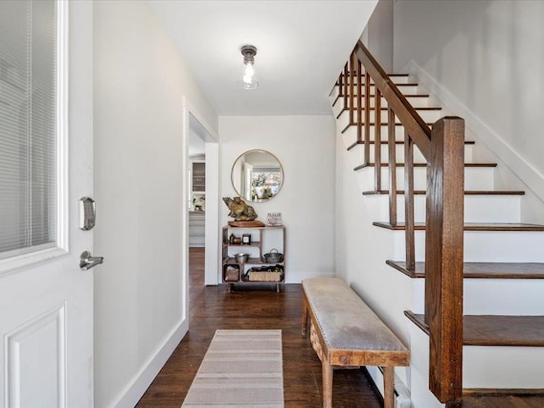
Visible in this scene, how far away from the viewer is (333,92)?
288 centimetres

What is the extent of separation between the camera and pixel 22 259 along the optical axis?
69cm

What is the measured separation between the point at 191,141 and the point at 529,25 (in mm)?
5125

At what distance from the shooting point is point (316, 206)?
377cm

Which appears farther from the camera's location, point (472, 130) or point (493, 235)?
point (472, 130)

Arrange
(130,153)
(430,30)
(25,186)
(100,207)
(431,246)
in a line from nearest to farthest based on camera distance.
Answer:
(25,186)
(431,246)
(100,207)
(130,153)
(430,30)

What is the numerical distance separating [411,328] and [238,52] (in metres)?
2.14

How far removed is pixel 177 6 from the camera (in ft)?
5.32

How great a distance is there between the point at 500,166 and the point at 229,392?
2345 millimetres

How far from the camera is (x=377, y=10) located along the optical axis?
3996mm

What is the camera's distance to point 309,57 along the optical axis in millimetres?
2212

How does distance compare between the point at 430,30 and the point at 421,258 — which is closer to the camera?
the point at 421,258

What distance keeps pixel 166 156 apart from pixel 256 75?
1.19m

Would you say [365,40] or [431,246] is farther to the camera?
[365,40]

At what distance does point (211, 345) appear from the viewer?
2111 millimetres

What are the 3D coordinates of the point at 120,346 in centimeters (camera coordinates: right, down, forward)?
(-74, 69, 134)

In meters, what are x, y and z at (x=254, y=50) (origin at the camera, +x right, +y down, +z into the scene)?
(-0.13, -1.16, 2.06)

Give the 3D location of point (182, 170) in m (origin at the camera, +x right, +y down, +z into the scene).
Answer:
(-0.74, -0.28, 2.27)

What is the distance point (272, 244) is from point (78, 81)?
3.10 m

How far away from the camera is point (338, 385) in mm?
1675

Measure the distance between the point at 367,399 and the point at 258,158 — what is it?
2.92m

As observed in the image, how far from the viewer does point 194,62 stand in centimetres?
226

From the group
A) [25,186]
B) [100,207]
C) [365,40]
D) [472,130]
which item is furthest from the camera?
[365,40]
